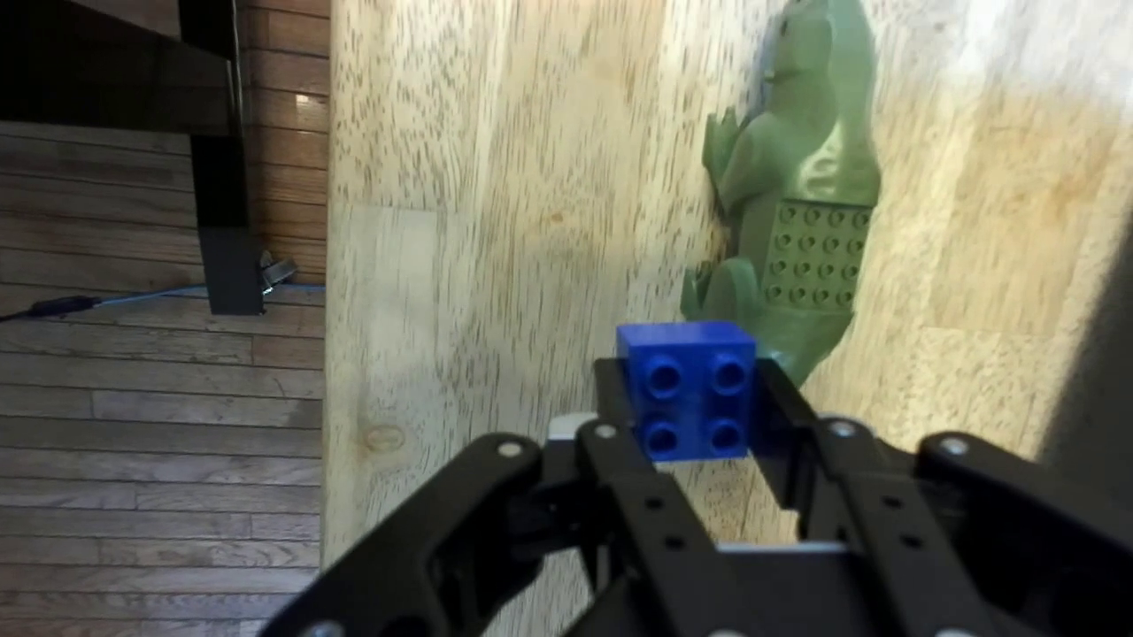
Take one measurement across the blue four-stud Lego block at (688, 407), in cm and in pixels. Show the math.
Physical span ≈ 3.6 cm
Edges: (685, 322), (690, 461)
Apparent span = sqrt((690 - 685)^2 + (461 - 322)^2) = 139 px
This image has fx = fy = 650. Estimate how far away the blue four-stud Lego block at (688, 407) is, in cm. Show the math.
Depth = focal length * physical span / apparent span = 650 * 3.6 / 139 = 16.8 cm
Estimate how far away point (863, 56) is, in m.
0.19
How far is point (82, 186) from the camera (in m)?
1.03
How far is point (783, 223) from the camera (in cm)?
19.8
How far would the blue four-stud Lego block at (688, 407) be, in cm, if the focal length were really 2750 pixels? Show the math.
Depth = focal length * physical span / apparent span = 2750 * 3.6 / 139 = 71.2 cm
